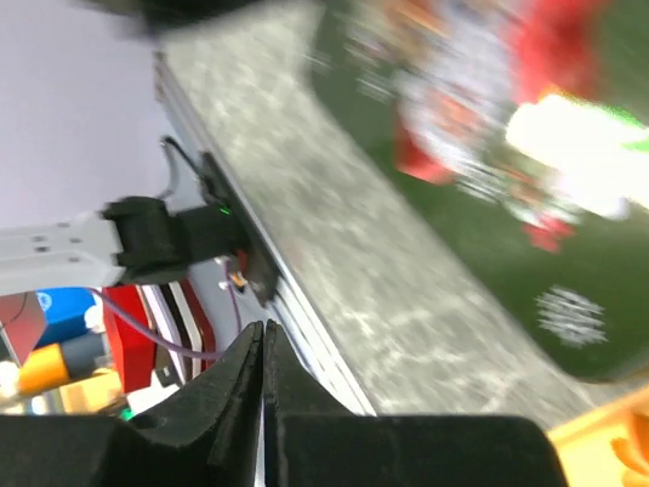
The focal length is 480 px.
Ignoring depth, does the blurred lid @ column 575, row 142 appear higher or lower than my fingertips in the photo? higher
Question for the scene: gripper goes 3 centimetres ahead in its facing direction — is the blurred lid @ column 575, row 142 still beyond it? no
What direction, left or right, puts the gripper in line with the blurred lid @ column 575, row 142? right
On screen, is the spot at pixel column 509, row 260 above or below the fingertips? above
